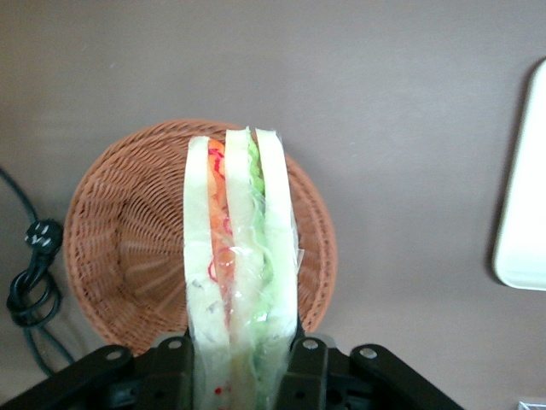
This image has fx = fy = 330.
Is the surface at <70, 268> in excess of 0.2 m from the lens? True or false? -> true
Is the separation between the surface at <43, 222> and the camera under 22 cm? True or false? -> false
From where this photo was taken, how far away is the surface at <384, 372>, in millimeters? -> 98 mm
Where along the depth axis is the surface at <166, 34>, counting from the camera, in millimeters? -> 364 mm
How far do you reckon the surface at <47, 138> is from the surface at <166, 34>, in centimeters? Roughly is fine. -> 19 cm
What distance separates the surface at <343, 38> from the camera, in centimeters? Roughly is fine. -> 36 cm
